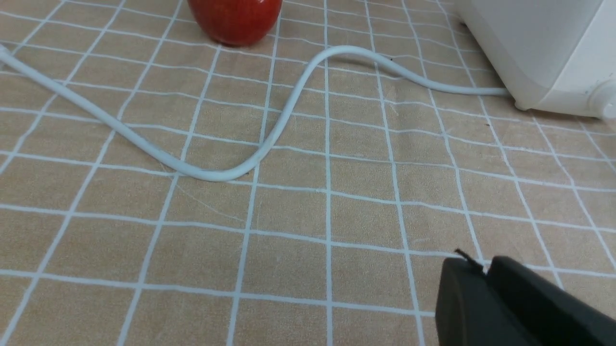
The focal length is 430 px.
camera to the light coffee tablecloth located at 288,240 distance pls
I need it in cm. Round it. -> about 23 centimetres
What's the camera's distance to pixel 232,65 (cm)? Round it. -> about 34 centimetres
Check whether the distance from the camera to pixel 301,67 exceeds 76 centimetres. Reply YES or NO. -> NO
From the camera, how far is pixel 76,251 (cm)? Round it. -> about 20 centimetres
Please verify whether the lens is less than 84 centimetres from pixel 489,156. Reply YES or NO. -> YES
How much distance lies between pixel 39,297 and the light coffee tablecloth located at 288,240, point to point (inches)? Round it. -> about 5 inches
